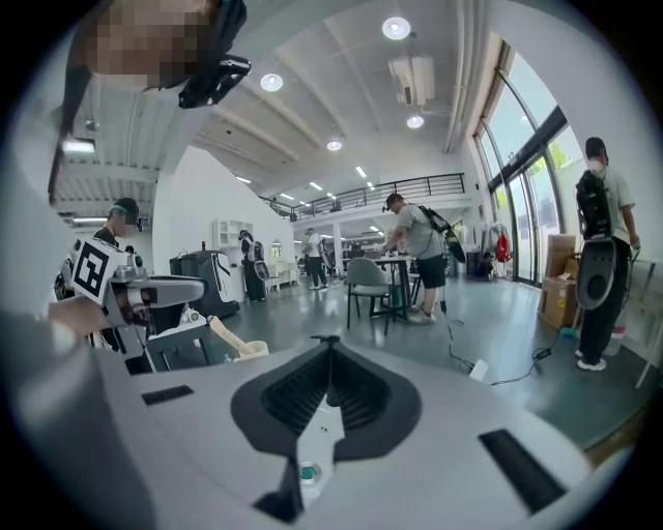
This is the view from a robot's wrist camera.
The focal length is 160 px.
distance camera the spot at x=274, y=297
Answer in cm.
342.8

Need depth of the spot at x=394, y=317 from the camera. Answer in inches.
73.8

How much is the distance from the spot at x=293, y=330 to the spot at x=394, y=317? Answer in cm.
126.0

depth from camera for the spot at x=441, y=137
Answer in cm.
435.8

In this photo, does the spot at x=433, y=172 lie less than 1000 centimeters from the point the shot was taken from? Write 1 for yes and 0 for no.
1

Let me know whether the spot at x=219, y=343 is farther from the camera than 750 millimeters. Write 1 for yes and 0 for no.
1

